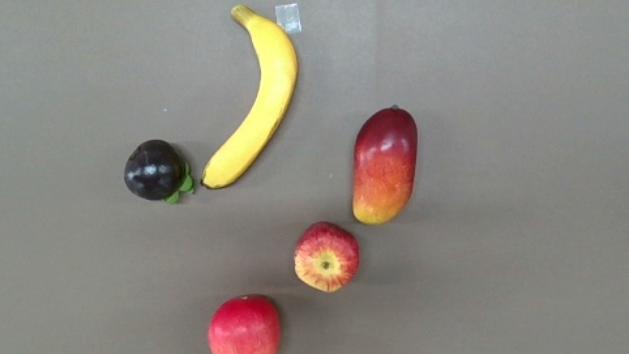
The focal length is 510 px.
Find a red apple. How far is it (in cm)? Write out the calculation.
Location: (326, 254)
Edge pixels: (297, 242), (355, 271)
Size in pixels = √((355 - 297)² + (271 - 242)²) = 65 px
Actual size ≈ 6.6 cm
Depth = focal length · actual size / size in pixels = 510 · 6.6 / 65 = 51.8 cm
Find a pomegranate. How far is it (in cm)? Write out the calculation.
Location: (243, 335)
Edge pixels: (210, 322), (279, 343)
Size in pixels = √((279 - 210)² + (343 - 322)²) = 72 px
Actual size ≈ 7.6 cm
Depth = focal length · actual size / size in pixels = 510 · 7.6 / 72 = 53.8 cm
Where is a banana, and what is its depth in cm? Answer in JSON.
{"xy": [243, 148], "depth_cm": 51.7}
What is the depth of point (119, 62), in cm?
53.7
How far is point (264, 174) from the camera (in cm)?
55.5
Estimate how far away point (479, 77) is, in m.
0.53
